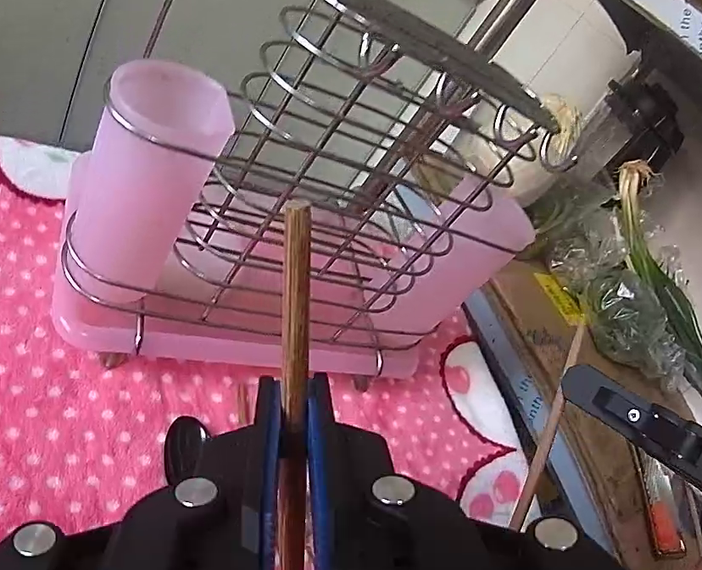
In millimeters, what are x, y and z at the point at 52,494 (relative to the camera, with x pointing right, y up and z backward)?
(-150, -111, -221)

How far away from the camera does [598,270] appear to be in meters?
0.628

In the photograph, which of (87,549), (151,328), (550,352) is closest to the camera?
(87,549)

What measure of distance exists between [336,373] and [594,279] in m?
0.409

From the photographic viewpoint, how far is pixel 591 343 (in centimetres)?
61.4

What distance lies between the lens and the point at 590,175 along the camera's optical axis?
0.669m

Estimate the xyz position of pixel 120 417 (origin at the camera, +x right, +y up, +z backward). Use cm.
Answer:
(-13.1, -7.8, -27.4)

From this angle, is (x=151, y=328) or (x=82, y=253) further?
(x=151, y=328)

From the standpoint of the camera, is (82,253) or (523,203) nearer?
(82,253)

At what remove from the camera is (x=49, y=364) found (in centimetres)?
26.6

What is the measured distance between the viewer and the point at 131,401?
285 mm

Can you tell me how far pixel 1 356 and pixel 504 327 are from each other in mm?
482

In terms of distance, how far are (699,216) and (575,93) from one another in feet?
1.143

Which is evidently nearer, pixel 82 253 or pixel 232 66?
pixel 82 253

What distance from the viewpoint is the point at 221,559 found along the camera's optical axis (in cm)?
6.7

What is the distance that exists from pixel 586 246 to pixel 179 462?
0.582 meters

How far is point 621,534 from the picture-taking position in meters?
0.425

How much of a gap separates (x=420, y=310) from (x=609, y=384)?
16.9cm

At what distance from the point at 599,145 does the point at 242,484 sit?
788mm

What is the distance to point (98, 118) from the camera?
3.123 feet

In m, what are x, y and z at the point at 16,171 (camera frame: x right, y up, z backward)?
(-0.244, 0.082, -0.320)

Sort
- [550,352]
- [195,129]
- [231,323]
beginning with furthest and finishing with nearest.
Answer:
[550,352] > [231,323] > [195,129]

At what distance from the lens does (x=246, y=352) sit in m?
0.319
